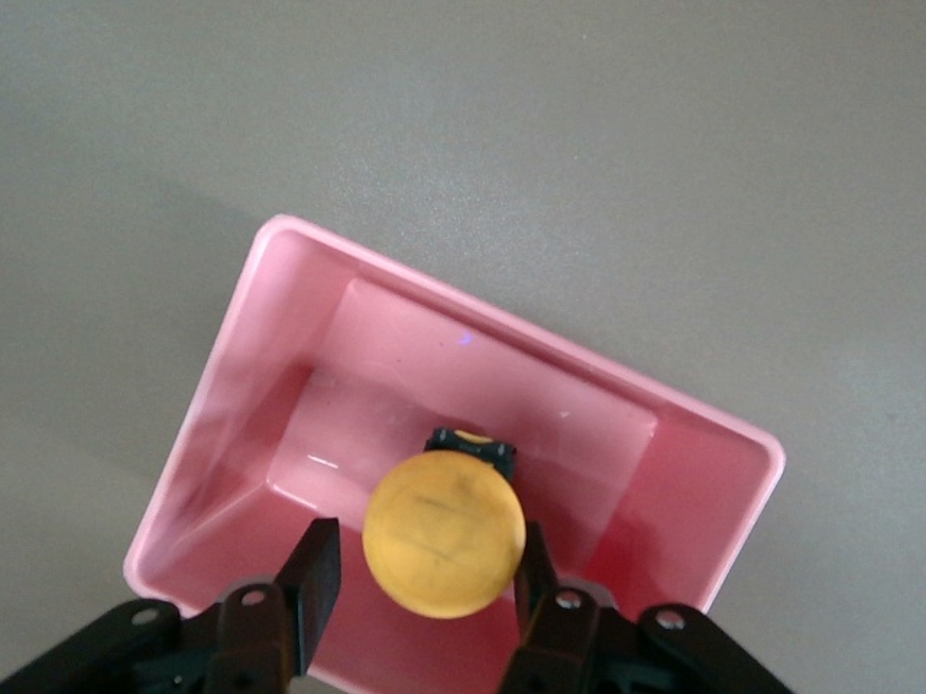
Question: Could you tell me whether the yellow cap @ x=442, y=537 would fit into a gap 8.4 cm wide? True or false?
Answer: True

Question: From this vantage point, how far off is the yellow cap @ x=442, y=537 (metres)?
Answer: 0.141 m

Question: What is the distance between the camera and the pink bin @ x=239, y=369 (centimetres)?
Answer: 15.3 cm

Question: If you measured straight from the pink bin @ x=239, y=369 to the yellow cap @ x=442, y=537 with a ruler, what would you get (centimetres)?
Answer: 7.1 cm

